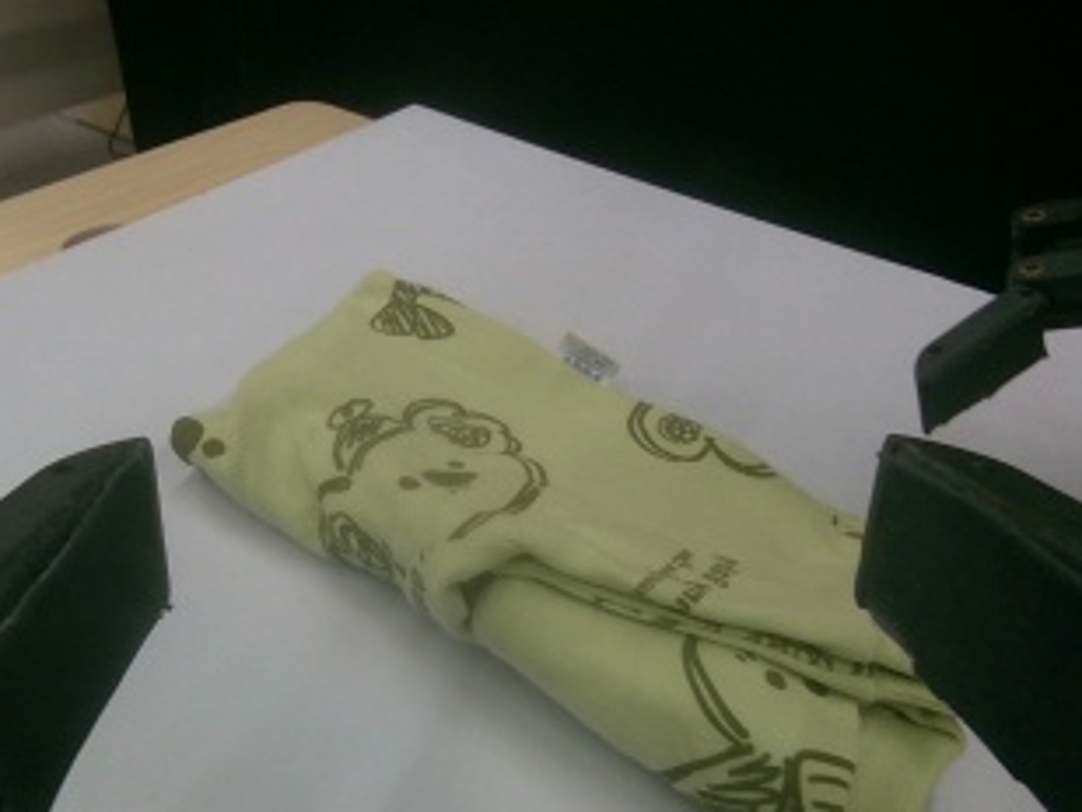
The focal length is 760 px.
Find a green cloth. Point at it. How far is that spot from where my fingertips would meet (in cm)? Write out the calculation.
Where the fingertips would meet: at (495, 470), depth ~ 11.4 cm
Green cloth: at (572, 523), depth ~ 20.5 cm
Ahead = object depth - fingertip depth = 20.5 - 11.4 = 9.1 cm
Right of the fingertips ~ 2.9 cm
Down from the fingertips ~ 2.0 cm
Total distance = sqrt(ahead**2 + right**2 + down**2) = sqrt(9.1**2 + 2.9**2 + 2.0**2) = 9.8 cm
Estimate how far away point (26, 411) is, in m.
0.270
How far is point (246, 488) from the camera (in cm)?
23.3
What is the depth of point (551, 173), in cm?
46.8
